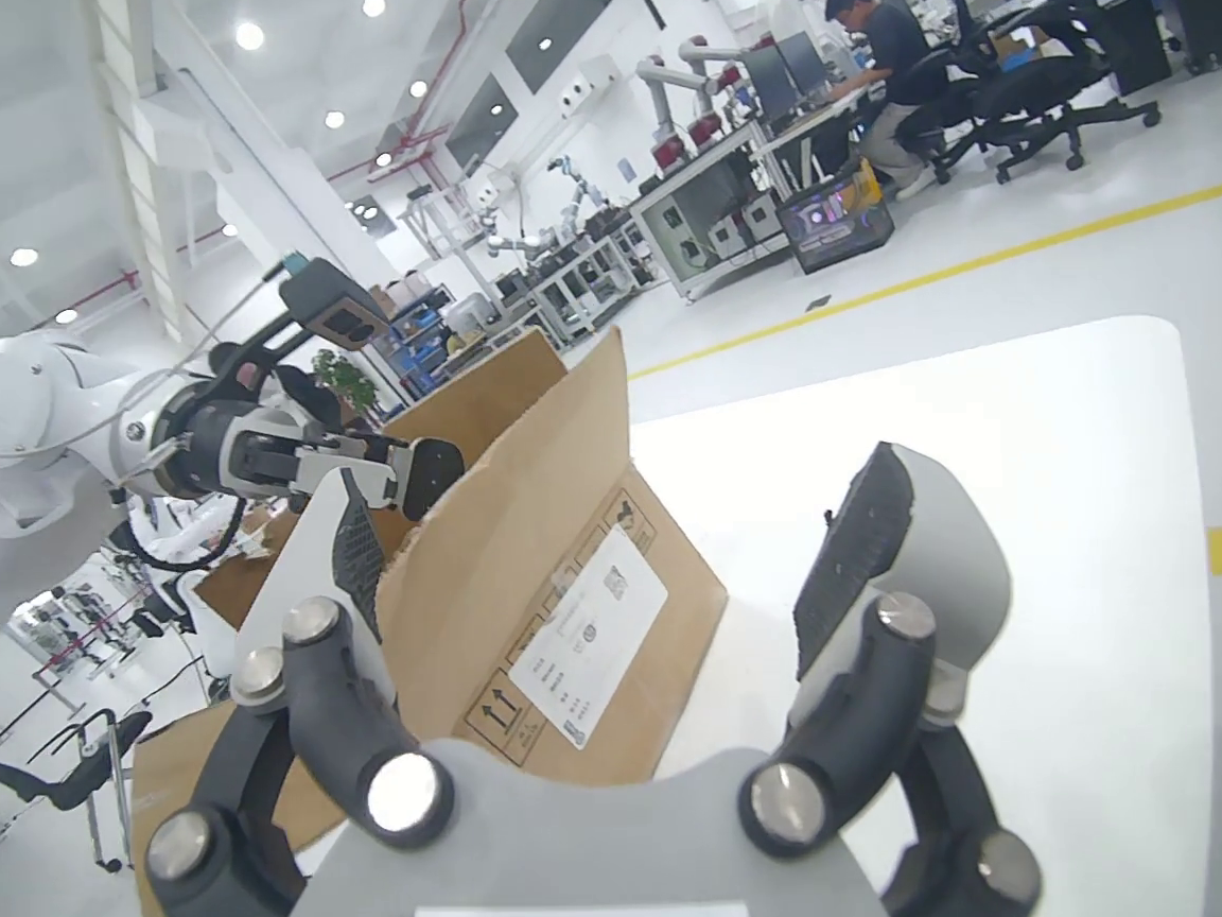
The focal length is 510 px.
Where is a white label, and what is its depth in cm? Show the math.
Pixel: (572, 667)
Edges: (543, 713), (649, 566)
Span in the image = √((649 − 543)² + (713 − 566)²) = 181 px
Physical span ≈ 11.7 cm
Depth = focal length × physical span / span in the image = 510 × 11.7 / 181 = 33.0 cm
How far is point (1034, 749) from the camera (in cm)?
23.1
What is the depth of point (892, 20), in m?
2.566
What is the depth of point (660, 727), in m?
0.355
